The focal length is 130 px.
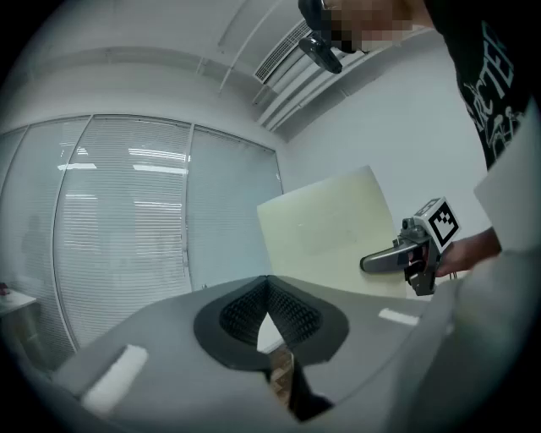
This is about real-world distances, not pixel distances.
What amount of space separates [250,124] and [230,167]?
889mm

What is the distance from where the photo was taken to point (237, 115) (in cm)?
145.1

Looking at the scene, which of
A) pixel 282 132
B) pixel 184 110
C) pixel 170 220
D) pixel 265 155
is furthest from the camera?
pixel 282 132

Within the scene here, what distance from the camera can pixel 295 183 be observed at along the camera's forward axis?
1.734m

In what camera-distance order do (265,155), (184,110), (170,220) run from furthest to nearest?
(265,155) > (184,110) > (170,220)

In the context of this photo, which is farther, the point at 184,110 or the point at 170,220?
the point at 184,110

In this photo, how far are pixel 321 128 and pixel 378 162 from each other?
923mm

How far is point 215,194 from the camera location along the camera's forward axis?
1.052 m

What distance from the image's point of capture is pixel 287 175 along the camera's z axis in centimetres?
175.1

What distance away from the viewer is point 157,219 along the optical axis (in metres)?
0.723

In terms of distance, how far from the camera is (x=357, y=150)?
118.2cm

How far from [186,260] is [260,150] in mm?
1484

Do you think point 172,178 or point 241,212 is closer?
point 172,178

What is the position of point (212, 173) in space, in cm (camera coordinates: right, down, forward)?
(-54.1, -38.6, 107.5)

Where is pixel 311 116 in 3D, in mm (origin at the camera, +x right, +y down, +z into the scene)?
(621, -1566, 1654)

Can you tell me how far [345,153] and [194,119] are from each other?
1715 millimetres

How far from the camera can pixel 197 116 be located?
1071 mm

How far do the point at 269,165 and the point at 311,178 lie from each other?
568mm

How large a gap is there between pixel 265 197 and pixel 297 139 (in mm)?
1168

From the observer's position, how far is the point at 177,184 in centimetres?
85.6

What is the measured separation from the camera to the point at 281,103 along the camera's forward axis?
1551mm

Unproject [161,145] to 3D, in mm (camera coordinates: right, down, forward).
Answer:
(-947, -608, 803)

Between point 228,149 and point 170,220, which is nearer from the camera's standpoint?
point 170,220
